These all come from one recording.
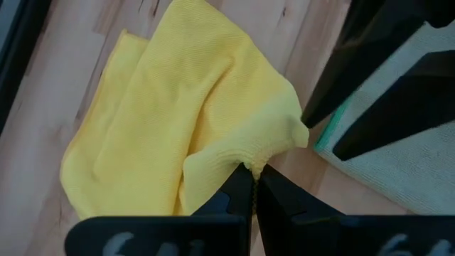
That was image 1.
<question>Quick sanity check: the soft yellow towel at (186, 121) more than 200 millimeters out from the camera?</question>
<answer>Yes.</answer>
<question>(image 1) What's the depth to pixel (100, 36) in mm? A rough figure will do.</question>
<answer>Looks like 293 millimeters.</answer>
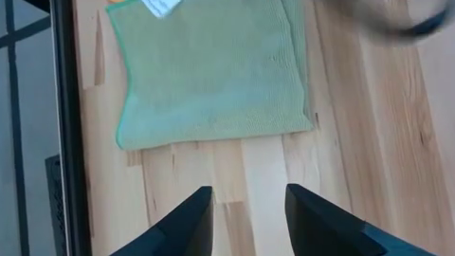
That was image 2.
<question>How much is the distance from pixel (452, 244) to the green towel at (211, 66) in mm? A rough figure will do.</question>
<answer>Estimated: 283 millimeters.</answer>
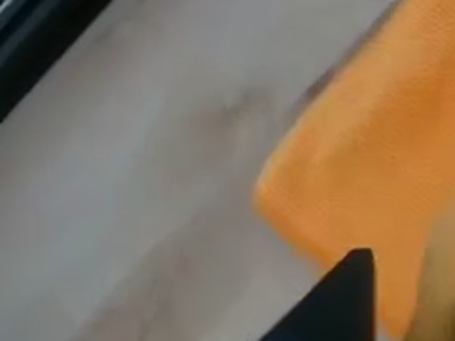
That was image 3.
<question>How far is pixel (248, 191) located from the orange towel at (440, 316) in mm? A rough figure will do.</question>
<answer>I get 145 millimeters.</answer>
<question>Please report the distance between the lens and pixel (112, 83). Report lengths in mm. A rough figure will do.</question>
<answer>Approximately 262 millimeters.</answer>
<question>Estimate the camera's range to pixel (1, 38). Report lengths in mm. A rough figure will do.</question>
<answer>I'd estimate 272 millimeters.</answer>
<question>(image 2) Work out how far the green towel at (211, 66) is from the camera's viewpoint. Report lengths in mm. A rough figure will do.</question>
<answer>That's 354 millimeters.</answer>
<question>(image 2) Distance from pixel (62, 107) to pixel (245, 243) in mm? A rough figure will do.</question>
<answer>They're about 304 millimeters apart.</answer>
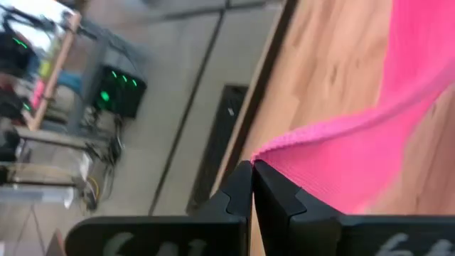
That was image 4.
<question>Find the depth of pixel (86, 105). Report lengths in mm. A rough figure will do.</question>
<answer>Estimated at 2422 millimeters.</answer>
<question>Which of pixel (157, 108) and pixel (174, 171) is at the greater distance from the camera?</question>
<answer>Pixel (157, 108).</answer>
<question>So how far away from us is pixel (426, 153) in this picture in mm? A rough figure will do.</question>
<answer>333 millimeters or so.</answer>
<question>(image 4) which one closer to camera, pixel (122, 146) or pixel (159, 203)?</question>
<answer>Looks like pixel (159, 203).</answer>
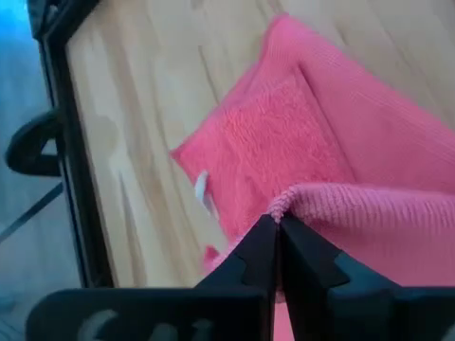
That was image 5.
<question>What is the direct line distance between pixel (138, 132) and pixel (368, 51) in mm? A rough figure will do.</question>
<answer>approx 201 millimeters</answer>
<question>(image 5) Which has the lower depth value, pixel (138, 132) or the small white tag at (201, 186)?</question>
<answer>The small white tag at (201, 186).</answer>
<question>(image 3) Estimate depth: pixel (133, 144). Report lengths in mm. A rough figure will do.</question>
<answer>That's 252 millimeters.</answer>
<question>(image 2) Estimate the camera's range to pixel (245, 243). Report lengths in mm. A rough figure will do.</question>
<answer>317 millimeters.</answer>
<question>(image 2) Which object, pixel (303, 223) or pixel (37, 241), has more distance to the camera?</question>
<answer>Pixel (37, 241), by depth.</answer>
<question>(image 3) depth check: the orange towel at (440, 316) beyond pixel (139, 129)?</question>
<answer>No.</answer>
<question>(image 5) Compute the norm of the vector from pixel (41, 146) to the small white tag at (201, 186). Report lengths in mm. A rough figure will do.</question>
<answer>~221 millimeters</answer>
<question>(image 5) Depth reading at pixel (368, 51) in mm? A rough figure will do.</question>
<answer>About 168 millimeters.</answer>
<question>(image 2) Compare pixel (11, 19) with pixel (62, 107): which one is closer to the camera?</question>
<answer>Pixel (62, 107) is nearer the lens.</answer>
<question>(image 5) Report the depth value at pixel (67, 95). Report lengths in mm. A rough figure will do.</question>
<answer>I'd say 354 millimeters.</answer>
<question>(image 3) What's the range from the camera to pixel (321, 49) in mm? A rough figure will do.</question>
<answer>I'd say 221 millimeters.</answer>
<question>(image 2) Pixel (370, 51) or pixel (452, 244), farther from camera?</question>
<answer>My answer is pixel (370, 51).</answer>
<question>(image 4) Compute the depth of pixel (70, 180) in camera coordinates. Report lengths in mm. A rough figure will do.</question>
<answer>Approximately 3037 millimeters.</answer>
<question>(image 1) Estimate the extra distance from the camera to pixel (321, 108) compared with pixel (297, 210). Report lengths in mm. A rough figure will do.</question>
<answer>Just about 34 millimeters.</answer>
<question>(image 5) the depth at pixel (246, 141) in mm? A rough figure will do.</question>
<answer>207 millimeters or so.</answer>
